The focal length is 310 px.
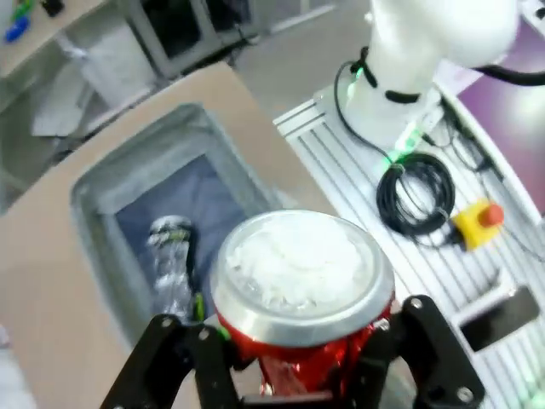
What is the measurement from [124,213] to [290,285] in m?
0.379

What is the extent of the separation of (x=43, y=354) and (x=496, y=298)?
754mm

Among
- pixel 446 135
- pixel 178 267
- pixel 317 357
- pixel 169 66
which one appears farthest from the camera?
pixel 169 66

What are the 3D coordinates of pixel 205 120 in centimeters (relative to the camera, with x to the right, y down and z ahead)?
(-9.1, -12.0, 40.2)

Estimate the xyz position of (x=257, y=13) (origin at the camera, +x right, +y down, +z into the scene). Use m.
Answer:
(-0.082, -1.077, 1.466)

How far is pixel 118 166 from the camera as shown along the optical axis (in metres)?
0.389

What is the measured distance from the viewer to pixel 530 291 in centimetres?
37.1

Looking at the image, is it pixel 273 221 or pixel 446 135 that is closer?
pixel 273 221

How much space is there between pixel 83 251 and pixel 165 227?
10.9cm

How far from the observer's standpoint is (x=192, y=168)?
427 mm

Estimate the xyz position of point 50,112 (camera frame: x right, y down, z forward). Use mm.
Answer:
(-1402, -608, 1532)

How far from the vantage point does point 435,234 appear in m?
0.516

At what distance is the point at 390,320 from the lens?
0.106 metres

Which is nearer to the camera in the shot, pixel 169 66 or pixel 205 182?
pixel 205 182

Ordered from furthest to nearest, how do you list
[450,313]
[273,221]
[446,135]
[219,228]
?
[446,135]
[450,313]
[219,228]
[273,221]

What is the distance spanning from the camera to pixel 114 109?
1.508 metres

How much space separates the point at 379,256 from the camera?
112 mm

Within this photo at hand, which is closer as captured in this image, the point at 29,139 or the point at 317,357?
the point at 317,357

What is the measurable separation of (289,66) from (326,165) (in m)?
1.191

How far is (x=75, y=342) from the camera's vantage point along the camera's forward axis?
14.35 inches

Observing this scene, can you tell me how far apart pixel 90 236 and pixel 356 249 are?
35.2cm

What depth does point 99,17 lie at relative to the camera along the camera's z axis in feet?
3.199

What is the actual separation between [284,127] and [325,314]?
0.544 metres
